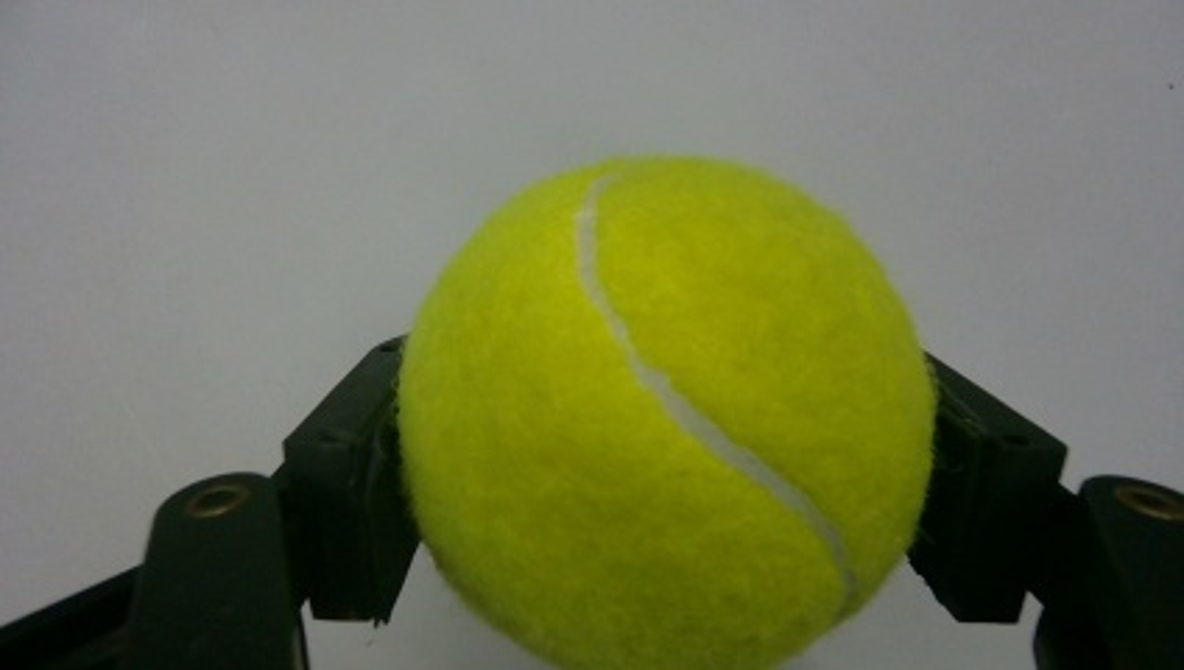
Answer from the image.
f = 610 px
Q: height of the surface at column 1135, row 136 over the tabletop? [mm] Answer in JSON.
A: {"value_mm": 0}
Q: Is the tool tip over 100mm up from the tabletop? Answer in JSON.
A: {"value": false}
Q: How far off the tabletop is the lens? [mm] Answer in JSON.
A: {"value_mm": 155}
